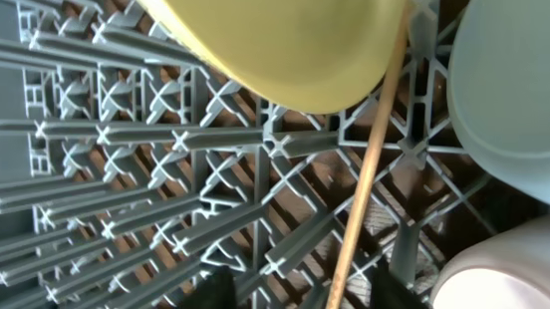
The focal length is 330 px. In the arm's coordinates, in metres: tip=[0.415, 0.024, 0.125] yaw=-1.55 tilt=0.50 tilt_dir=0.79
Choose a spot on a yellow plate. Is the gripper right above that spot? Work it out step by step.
Yellow plate: at (300, 43)
Spot straight below the gripper: (357, 211)
Offset right in the image: about -0.008 m
Offset up in the image: about 0.076 m
Image right, in the arm's axes = (cos(yaw), sin(yaw)) = (cos(-1.55), sin(-1.55)) = (0.021, -1.000)
Image up, in the arm's axes = (-sin(yaw), cos(yaw)) = (1.000, 0.021)
Move = offset right * image right + offset up * image up = -0.008 * (0.021, -1.000) + 0.076 * (1.000, 0.021) = (0.076, 0.010) m
New position = tip + move = (0.415, 0.024) + (0.076, 0.010) = (0.491, 0.034) m
Distance to move = sqrt(0.076^2 + 0.010^2) = 0.077 m
Lined up (within 0.02 m)? 0.077 >= 0.02, so no
